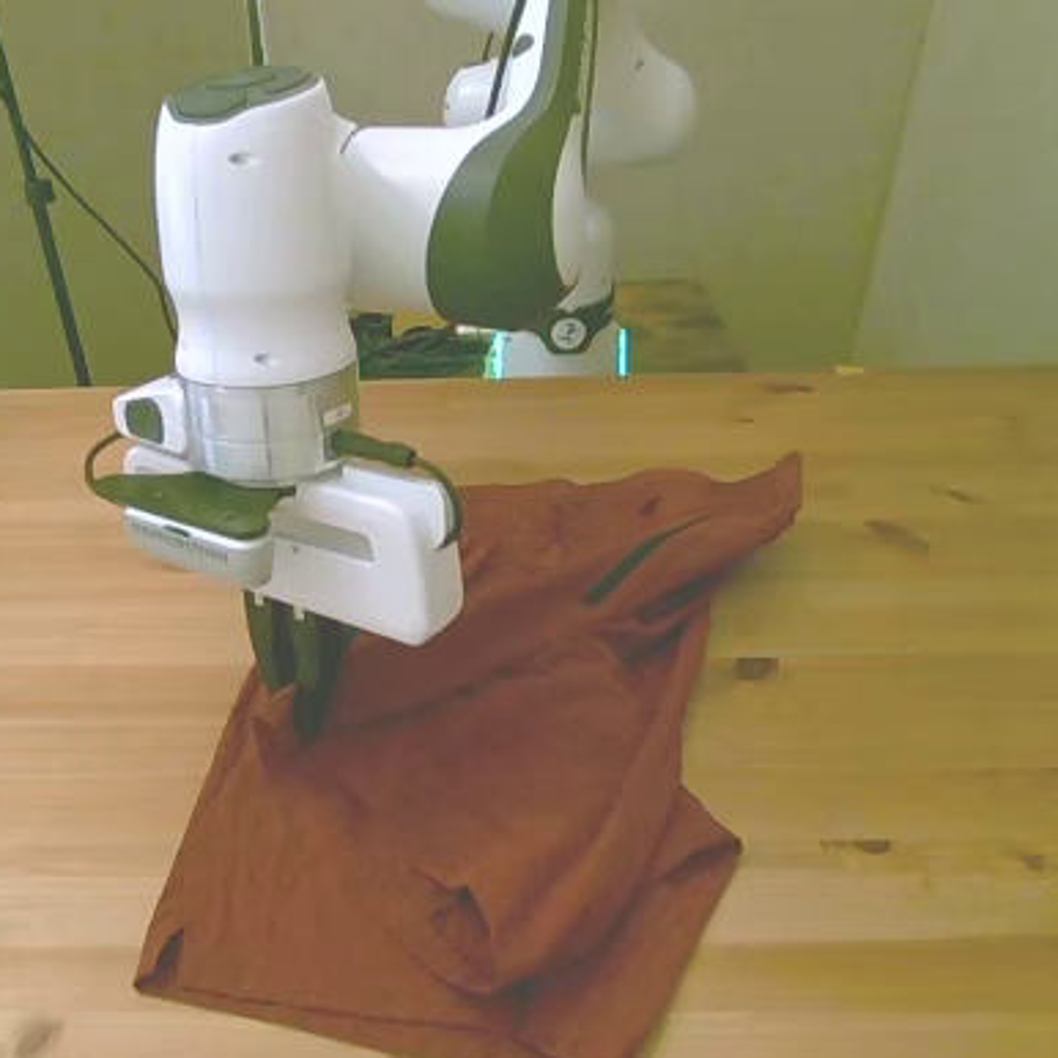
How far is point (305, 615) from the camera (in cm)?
55.9
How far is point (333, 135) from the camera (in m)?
0.475
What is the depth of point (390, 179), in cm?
51.6
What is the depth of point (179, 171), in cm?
46.0
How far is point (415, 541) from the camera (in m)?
0.491
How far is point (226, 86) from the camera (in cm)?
46.7
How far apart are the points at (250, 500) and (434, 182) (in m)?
0.174
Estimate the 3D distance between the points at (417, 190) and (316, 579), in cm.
19.3
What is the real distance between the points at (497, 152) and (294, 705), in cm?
30.8
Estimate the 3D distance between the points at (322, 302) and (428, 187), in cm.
7.8
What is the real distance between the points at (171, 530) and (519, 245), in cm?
24.5
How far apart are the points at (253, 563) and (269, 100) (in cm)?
23.0
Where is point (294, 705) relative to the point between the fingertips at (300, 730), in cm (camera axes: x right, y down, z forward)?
-0.1, -1.9, -2.2
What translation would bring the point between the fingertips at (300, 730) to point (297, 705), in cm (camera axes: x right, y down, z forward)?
0.1, -1.9, -2.4
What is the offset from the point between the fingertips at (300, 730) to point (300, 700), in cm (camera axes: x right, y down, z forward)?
0.3, -2.3, -2.7
